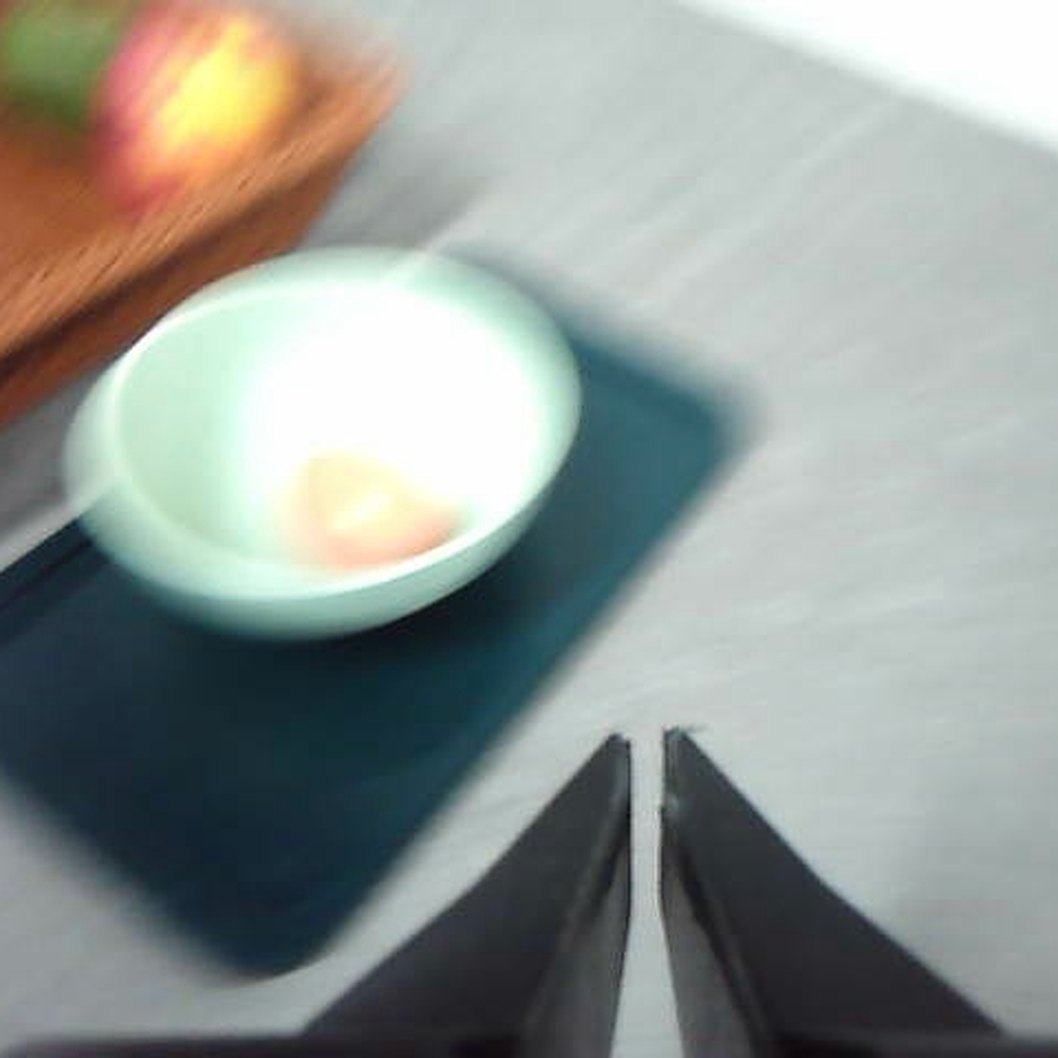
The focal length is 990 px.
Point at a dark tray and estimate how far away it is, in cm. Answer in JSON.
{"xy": [252, 776], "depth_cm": 29.3}
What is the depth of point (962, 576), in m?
0.384
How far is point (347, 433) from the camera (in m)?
0.359
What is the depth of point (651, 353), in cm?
44.7
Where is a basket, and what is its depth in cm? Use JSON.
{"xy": [76, 276], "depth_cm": 33.6}
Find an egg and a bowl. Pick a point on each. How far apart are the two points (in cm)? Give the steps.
Egg: pixel (358, 516), depth ≈ 31.7 cm
Bowl: pixel (408, 362), depth ≈ 34.6 cm
Gap in the image plane ≈ 5.5 cm
Depth gap = 34.6 − 31.7 = 2.9 cm
Distance = √(gap in the image plane² + depth gap²) = √(5.5² + 2.9²) = 6.2 cm
